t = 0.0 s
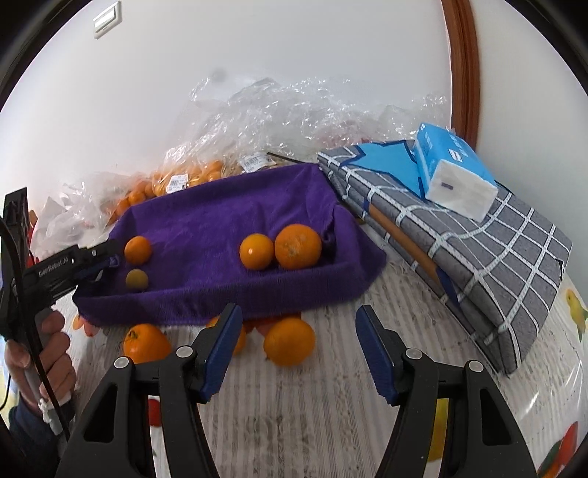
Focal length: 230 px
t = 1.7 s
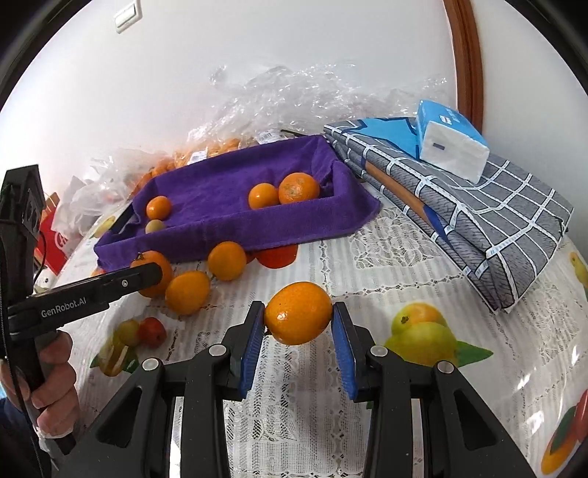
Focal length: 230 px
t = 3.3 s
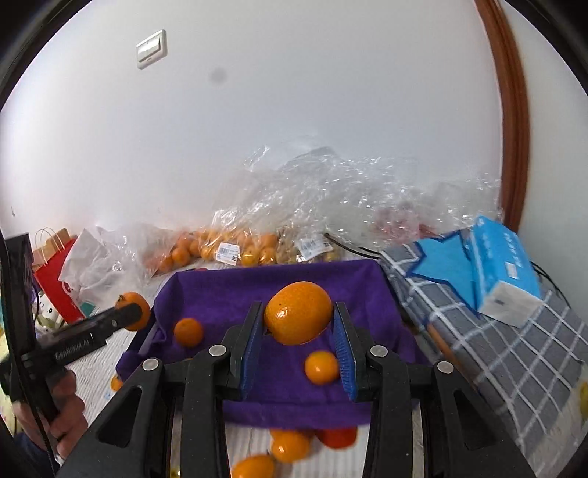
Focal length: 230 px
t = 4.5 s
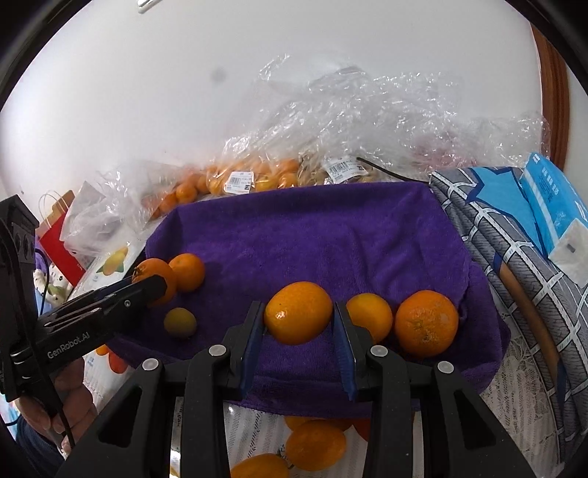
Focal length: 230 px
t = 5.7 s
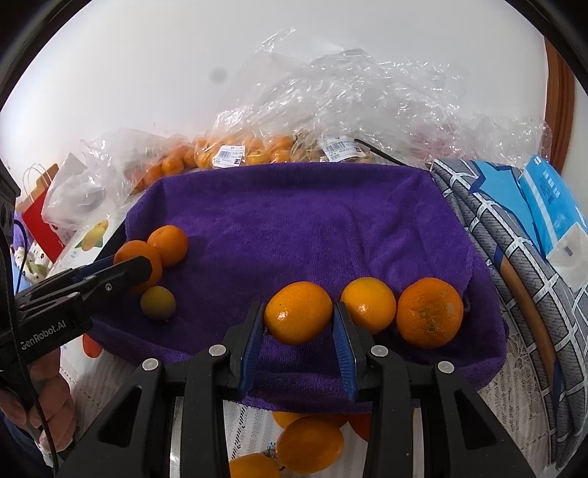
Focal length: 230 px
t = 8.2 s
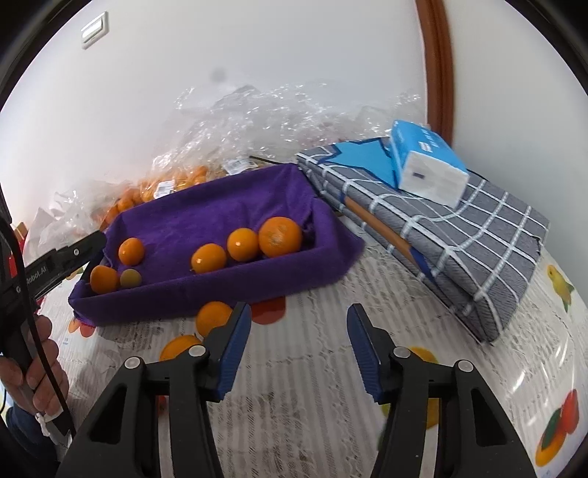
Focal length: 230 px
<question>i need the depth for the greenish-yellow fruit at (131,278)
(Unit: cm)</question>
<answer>It's 20.3 cm away.</answer>
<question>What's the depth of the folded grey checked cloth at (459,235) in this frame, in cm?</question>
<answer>The folded grey checked cloth at (459,235) sits about 18.6 cm away.</answer>
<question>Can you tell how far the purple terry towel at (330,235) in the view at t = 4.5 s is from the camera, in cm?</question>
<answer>Approximately 22.6 cm.</answer>
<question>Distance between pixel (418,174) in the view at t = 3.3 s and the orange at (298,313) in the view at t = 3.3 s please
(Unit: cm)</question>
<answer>Just about 41.9 cm.</answer>
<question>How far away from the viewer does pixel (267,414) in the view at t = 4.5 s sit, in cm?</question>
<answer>Looks like 11.7 cm.</answer>
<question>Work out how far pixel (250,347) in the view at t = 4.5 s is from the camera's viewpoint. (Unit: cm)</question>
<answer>I'd estimate 8.1 cm.</answer>
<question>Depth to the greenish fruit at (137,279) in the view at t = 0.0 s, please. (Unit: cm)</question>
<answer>The depth is 19.9 cm.</answer>
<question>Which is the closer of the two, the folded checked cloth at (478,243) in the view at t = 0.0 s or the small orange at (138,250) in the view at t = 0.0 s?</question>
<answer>The folded checked cloth.</answer>
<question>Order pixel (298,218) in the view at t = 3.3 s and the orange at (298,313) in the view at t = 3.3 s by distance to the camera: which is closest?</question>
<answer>The orange at (298,313) in the view at t = 3.3 s, I think.</answer>
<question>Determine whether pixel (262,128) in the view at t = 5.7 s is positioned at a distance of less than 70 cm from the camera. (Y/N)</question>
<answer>Y</answer>
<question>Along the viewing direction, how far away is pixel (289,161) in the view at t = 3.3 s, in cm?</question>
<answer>About 41.1 cm from the camera.</answer>
